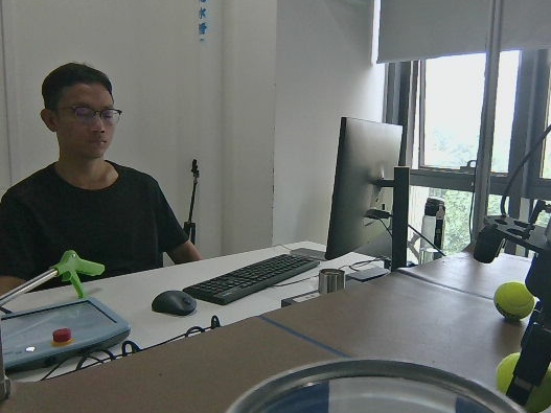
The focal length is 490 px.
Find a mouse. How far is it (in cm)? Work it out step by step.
Position in the image: (170, 301)
Endpoints: (154, 299), (196, 305)
Apparent span = sqrt((196 - 154)**2 + (305 - 299)**2) = 42 px
Physical span ~ 9.4 cm
Distance from the camera = focal length * physical span / apparent span = 490 * 9.4 / 42 = 109.7 cm
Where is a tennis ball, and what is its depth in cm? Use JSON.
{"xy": [514, 301], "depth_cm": 83.3}
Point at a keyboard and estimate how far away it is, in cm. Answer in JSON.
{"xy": [233, 285], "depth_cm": 124.9}
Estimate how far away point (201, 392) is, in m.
0.578
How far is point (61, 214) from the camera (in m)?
1.366
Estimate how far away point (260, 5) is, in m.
2.369
